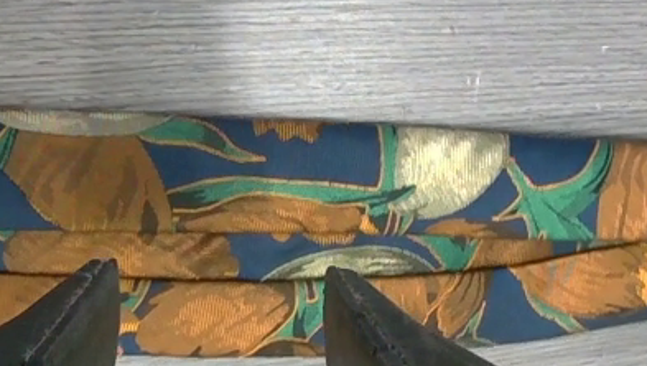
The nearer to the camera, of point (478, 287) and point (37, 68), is point (37, 68).
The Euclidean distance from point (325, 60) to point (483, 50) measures 0.049 metres.
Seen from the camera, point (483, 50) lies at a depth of 0.215 metres.
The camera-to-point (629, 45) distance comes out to 0.233 metres.
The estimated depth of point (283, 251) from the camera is 0.204 metres.
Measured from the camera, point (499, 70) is 0.219 metres away.
